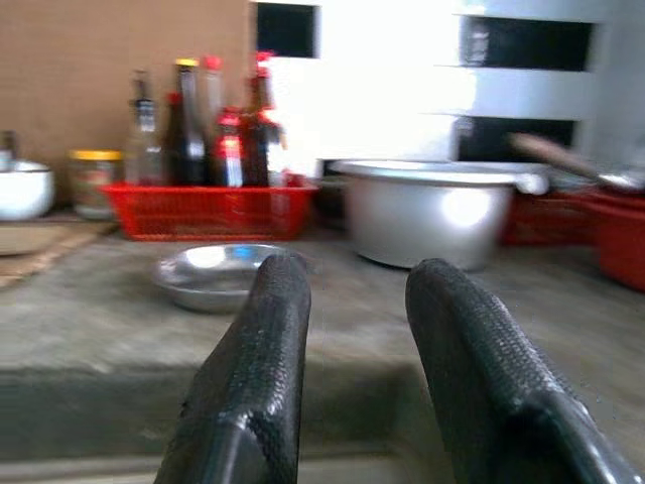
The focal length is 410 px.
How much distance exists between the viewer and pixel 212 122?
0.659 m

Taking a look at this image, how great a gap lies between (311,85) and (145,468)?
2.277 ft

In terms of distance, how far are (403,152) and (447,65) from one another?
0.192m

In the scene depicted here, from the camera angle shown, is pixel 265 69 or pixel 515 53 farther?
pixel 515 53

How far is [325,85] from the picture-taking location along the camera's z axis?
0.807 m

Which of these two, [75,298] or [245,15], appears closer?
[75,298]

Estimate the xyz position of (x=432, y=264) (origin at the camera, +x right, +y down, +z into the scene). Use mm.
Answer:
(26, 7, 94)

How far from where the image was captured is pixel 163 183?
62.7 centimetres

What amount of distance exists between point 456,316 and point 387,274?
428mm

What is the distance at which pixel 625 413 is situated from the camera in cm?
24.8

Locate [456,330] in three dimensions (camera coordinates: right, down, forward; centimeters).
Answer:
(2.3, 1.7, 7.2)

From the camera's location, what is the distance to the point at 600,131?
0.854 meters

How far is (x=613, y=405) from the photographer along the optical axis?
255 millimetres

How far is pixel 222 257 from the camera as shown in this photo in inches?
18.74

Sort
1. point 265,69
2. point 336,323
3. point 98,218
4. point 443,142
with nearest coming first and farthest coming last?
1. point 336,323
2. point 265,69
3. point 98,218
4. point 443,142

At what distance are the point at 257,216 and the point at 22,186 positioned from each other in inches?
16.29

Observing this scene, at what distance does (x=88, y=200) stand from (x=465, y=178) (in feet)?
2.062

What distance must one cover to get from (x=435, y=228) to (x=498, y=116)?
509 millimetres

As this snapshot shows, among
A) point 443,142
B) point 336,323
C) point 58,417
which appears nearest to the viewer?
point 58,417

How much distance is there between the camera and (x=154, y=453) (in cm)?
30.4

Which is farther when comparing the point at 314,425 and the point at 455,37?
the point at 455,37

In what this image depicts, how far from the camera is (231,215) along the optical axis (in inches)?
24.24

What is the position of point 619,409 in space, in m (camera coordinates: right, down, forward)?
(0.183, 0.107, 0.251)
